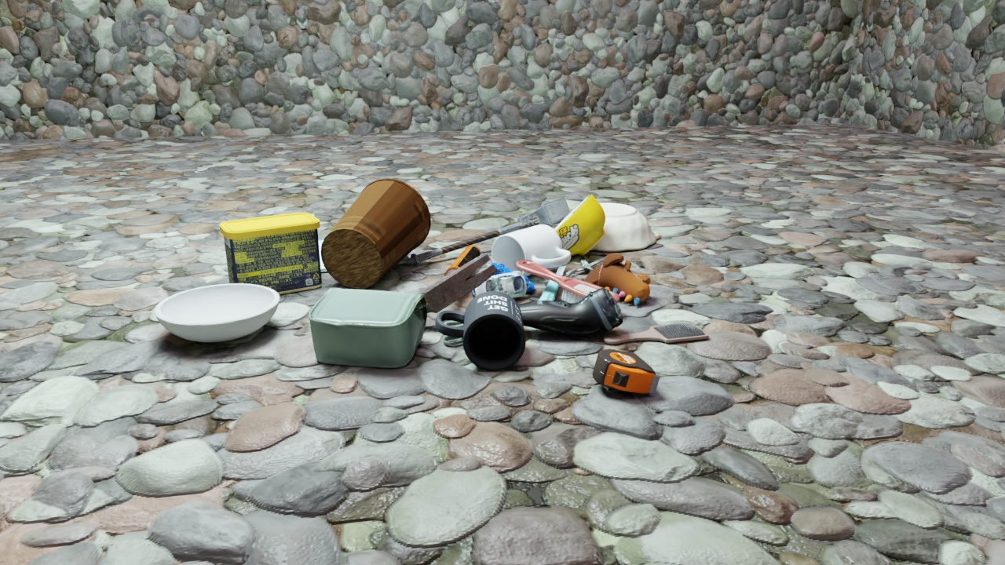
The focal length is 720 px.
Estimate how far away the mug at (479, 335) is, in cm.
84.8
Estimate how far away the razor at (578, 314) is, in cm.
91.9
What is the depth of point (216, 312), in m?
0.902
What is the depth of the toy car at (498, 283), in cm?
103.4
